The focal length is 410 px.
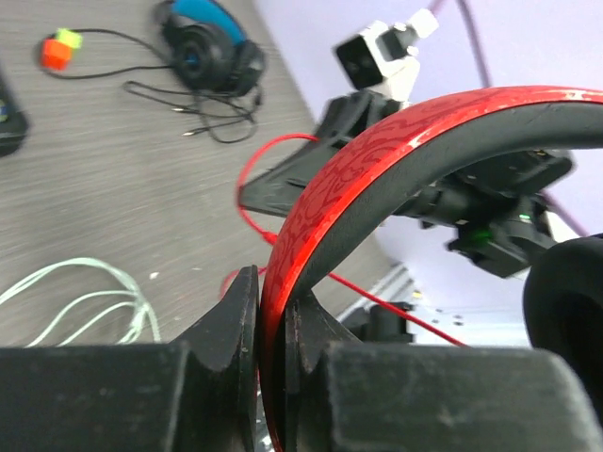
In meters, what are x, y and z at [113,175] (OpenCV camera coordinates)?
(-0.249, -0.067, 0.523)

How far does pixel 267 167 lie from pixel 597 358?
24.84 inches

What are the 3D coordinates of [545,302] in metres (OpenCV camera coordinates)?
(0.099, 0.031, 0.171)

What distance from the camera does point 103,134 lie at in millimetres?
533

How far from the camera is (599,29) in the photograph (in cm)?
63.1

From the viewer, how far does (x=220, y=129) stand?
0.69 m

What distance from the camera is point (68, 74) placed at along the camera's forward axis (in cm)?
52.9

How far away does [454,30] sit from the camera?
2.421 ft

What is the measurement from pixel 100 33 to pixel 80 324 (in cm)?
43.3

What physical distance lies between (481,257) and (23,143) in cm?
50.8

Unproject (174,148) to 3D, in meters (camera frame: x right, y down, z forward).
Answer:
(-0.194, -0.119, 0.611)

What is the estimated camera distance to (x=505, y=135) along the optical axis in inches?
4.01

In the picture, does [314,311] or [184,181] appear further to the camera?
[184,181]

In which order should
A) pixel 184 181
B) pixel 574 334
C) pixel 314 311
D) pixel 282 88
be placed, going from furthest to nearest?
1. pixel 282 88
2. pixel 184 181
3. pixel 574 334
4. pixel 314 311

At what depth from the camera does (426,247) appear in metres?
0.89

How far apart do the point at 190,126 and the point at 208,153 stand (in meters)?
0.05

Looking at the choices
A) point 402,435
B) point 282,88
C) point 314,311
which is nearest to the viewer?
point 402,435

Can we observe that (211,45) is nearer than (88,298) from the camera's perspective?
No

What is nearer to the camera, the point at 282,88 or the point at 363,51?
the point at 363,51

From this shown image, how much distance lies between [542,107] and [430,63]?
0.75 meters

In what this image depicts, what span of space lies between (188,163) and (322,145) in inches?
15.18

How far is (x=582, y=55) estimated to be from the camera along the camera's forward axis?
650mm

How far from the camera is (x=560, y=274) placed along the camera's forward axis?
16.3 cm
